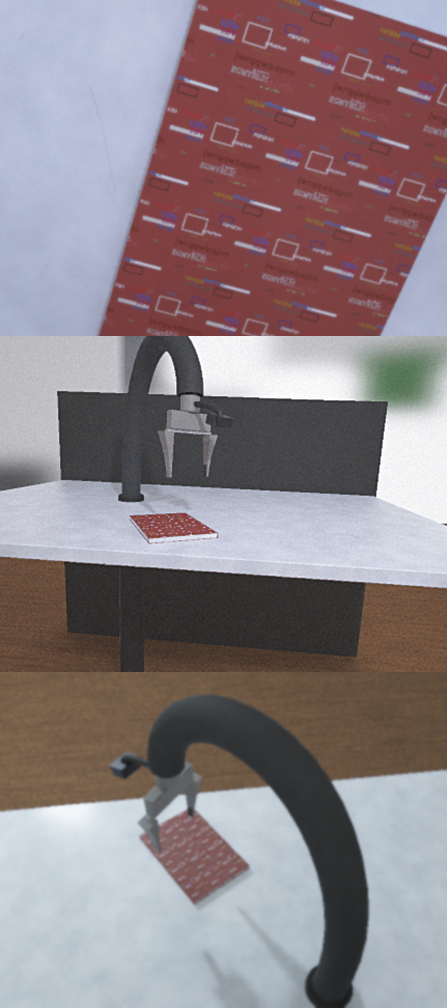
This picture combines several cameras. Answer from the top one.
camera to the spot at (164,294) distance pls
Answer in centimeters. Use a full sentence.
Seen from the camera, the spot at (164,294) lies at a depth of 26.8 centimeters.
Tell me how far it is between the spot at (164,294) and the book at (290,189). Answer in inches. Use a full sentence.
The distance from the spot at (164,294) to the book at (290,189) is 3.7 inches.
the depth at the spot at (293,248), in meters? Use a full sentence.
The range from the camera to the spot at (293,248) is 0.264 meters.
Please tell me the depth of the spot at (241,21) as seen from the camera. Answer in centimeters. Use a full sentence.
The spot at (241,21) sits 22.4 centimeters from the camera.
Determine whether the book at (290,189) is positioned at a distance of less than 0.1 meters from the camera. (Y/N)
N
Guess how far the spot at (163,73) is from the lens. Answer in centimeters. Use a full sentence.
Along the camera's viewing axis, the spot at (163,73) is 24.1 centimeters out.
